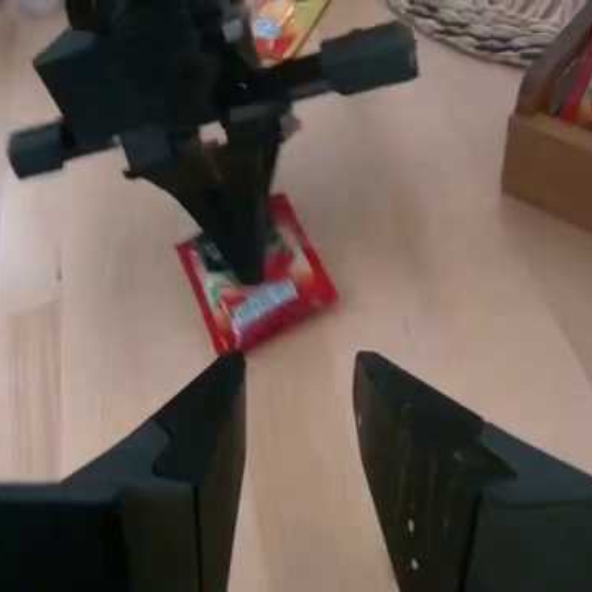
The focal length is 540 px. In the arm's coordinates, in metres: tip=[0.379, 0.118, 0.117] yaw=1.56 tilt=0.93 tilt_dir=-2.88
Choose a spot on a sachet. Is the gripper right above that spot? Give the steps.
Sachet: at (260, 293)
Going straight down, the gripper lands at: (385, 491)
Error right in the picture ≈ -0.047 m
Error up in the picture ≈ 0.090 m
Picture right, in the arm's axes = (cos(yaw), sin(yaw)) = (cos(1.56), sin(1.56)) = (0.011, 1.000)
Picture up, in the arm's axes = (-sin(yaw), cos(yaw)) = (-1.000, 0.011)
Move = error right × picture right + error up × picture up = -0.047 × (0.011, 1.000) + 0.090 × (-1.000, 0.011) = (-0.091, -0.046) m
New position = tip + move = (0.379, 0.118) + (-0.091, -0.046) = (0.288, 0.072) m
Length of the move = √((-0.091)² + (-0.046)²) = 0.102 m
Lined up (within 0.02 m)? 0.102 ≥ 0.02, so no
